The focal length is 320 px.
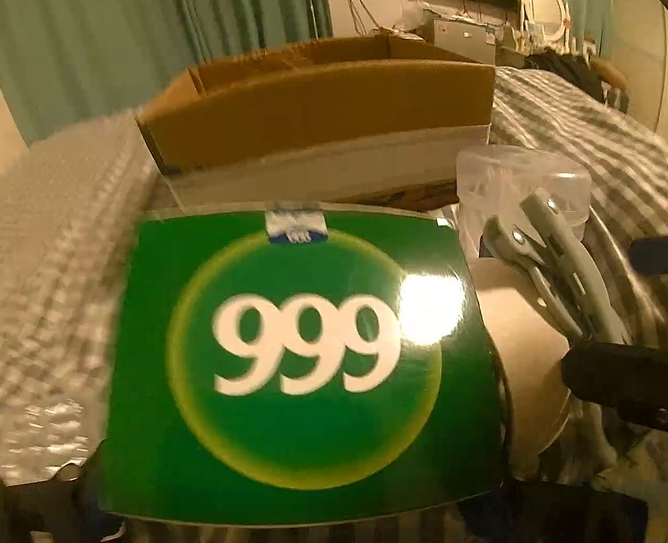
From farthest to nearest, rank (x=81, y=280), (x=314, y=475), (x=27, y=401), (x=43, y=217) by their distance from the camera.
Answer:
(x=43, y=217) → (x=81, y=280) → (x=27, y=401) → (x=314, y=475)

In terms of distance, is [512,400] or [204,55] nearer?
[512,400]

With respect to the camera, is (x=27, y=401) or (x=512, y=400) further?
(x=27, y=401)

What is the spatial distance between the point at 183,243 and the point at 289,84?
0.121 m

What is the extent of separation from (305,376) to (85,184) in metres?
0.487

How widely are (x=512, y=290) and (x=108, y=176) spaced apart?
0.485 m

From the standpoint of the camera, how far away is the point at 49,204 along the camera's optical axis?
0.337 m

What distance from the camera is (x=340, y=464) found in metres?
0.059

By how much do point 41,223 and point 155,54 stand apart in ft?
4.972

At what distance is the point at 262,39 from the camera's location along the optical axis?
5.793 ft

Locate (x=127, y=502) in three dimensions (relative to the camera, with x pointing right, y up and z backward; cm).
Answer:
(-4.5, -5.0, -4.6)

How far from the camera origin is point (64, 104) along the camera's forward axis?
0.689m

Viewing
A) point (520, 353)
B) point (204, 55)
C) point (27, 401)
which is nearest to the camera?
point (520, 353)

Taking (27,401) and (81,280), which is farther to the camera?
(81,280)

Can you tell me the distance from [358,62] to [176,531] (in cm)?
41.3

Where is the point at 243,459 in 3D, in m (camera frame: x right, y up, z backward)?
(-0.018, -0.038, -0.056)

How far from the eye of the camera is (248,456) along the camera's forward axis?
0.186 ft

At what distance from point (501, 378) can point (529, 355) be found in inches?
0.47

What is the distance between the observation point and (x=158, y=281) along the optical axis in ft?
0.233

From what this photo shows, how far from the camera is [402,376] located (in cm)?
6.9

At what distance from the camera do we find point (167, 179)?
0.173 meters

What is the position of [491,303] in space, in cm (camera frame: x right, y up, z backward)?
(4.6, -0.8, -8.6)

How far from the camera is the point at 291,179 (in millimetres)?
193
